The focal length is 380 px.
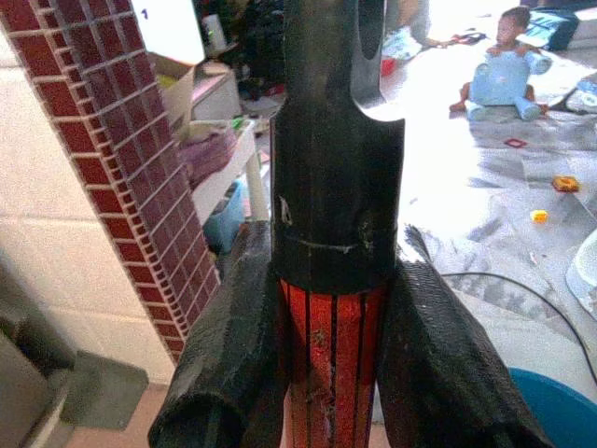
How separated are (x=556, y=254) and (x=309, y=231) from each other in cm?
123.7

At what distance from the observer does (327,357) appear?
0.073 meters

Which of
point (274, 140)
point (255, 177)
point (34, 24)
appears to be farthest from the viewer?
point (255, 177)

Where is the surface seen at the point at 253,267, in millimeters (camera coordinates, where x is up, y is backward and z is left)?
(-9, -73, 9)

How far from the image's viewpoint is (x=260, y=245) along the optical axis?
8.1 centimetres

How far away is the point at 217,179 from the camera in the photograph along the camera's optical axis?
0.931m

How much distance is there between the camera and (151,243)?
1.997ft

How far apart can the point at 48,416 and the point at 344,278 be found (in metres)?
0.981

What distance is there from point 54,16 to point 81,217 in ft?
0.964

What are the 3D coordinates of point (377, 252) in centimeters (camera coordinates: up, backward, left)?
(-0.5, -6.6, -1.4)

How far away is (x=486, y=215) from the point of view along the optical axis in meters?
1.231

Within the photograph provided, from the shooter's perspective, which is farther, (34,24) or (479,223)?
(479,223)

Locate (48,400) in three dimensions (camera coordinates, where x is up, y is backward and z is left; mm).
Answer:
(-382, -802, 533)

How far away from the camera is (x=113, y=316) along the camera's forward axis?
0.763 meters

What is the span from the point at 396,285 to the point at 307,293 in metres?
0.017

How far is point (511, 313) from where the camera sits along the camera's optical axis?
0.937 metres

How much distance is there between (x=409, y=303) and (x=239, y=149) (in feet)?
3.315

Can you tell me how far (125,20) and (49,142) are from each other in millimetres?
206

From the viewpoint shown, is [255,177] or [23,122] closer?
[23,122]

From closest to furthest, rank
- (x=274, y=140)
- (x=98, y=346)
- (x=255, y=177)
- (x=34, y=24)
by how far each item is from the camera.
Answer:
(x=274, y=140) < (x=34, y=24) < (x=98, y=346) < (x=255, y=177)

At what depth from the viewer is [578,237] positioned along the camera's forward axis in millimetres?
1097

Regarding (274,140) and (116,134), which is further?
(116,134)

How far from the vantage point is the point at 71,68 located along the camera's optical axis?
457mm
